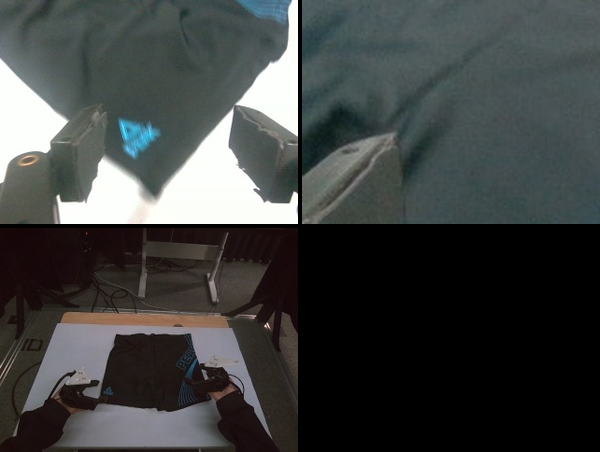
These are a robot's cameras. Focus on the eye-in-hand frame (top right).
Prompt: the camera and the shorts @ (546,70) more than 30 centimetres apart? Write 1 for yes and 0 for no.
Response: 0

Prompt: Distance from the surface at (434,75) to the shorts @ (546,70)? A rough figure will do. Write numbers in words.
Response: six centimetres

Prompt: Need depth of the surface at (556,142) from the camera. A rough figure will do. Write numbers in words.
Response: twenty centimetres

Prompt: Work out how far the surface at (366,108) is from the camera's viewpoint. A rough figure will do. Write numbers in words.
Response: twenty-three centimetres

